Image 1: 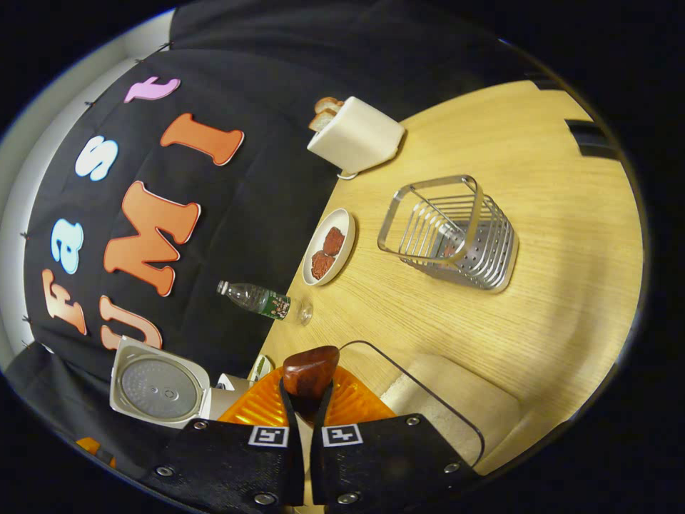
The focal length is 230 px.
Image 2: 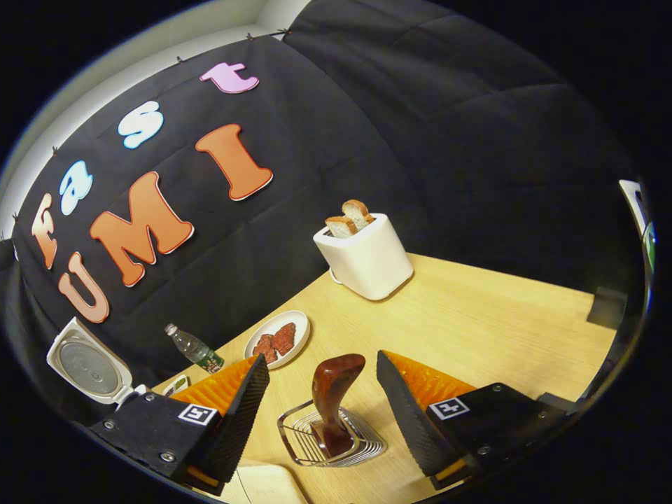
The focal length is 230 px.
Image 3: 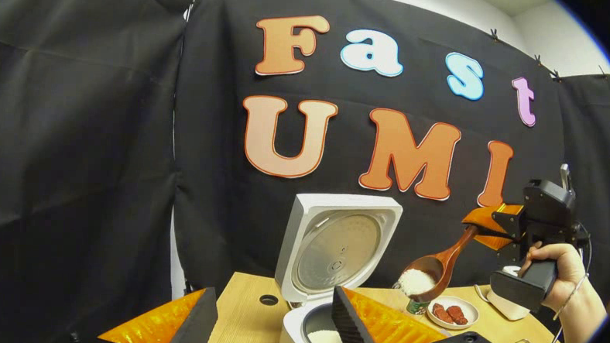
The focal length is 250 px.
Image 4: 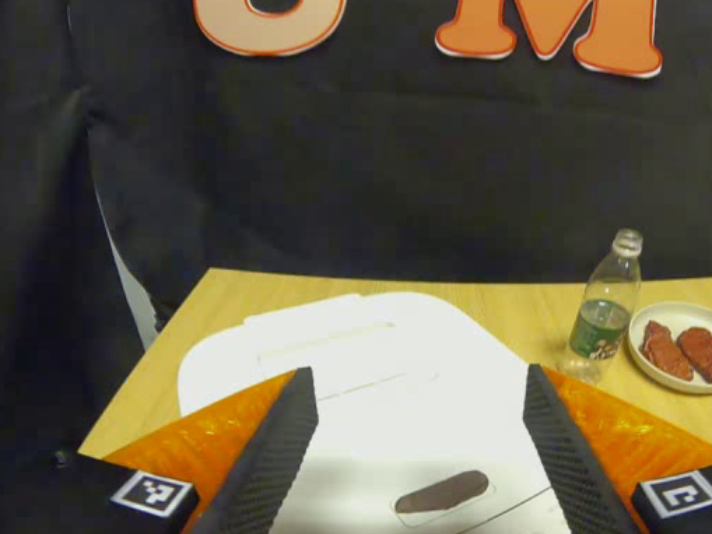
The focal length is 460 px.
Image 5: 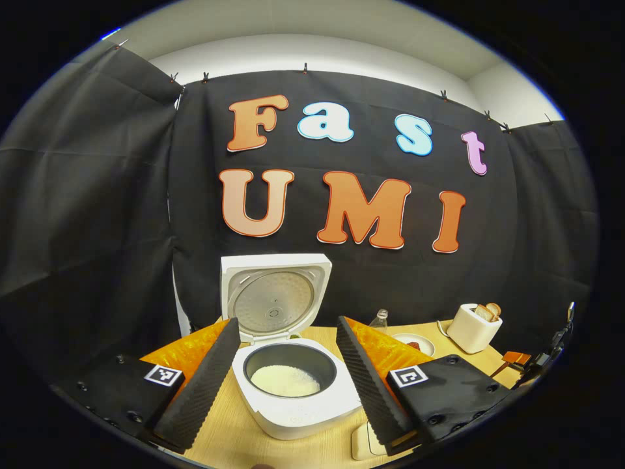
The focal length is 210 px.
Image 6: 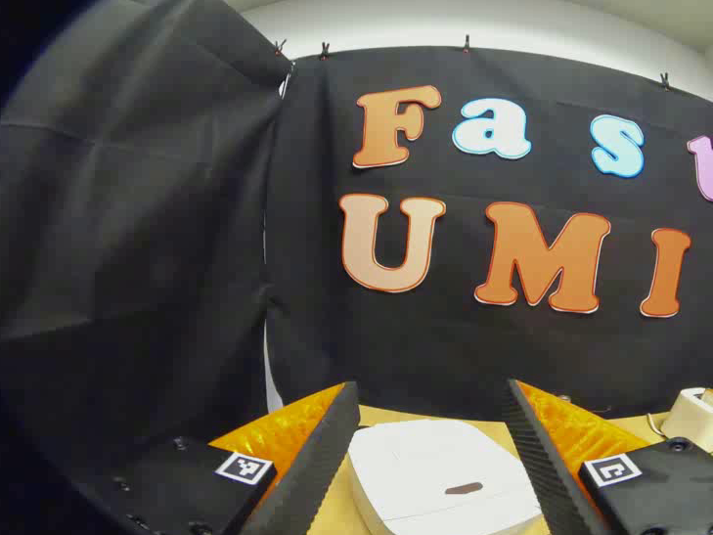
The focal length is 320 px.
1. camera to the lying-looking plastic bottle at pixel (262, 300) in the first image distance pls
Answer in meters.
0.439 meters
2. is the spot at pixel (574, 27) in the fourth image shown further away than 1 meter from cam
No
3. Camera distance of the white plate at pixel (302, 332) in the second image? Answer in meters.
0.480 meters
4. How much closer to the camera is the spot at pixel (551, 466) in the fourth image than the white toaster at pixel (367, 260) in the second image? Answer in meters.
0.288 meters
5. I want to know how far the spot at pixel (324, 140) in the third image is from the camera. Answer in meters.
0.829 meters
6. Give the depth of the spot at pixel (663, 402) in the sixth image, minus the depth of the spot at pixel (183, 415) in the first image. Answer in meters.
0.260 meters
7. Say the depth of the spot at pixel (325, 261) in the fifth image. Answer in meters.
0.433 meters
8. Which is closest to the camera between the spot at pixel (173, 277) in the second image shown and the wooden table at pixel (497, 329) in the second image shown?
The wooden table at pixel (497, 329) in the second image shown
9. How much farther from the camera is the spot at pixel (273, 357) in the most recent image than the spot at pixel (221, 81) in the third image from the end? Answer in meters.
0.394 meters
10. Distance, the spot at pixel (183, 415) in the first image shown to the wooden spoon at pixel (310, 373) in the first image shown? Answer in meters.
0.498 meters
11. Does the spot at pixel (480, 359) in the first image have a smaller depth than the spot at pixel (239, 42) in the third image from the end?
Yes
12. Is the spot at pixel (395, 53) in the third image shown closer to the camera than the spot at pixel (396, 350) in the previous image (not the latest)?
No
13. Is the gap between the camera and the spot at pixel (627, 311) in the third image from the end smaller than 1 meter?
Yes
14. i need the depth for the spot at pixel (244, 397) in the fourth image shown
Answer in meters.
0.139 meters
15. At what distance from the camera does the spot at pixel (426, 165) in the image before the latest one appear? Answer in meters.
0.767 meters
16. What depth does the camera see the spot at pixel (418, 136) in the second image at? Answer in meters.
0.649 meters
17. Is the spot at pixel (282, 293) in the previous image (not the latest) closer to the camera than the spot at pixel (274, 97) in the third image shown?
Yes
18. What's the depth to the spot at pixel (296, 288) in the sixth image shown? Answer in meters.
1.033 meters
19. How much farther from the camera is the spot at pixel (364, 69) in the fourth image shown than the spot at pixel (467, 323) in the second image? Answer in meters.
0.329 meters
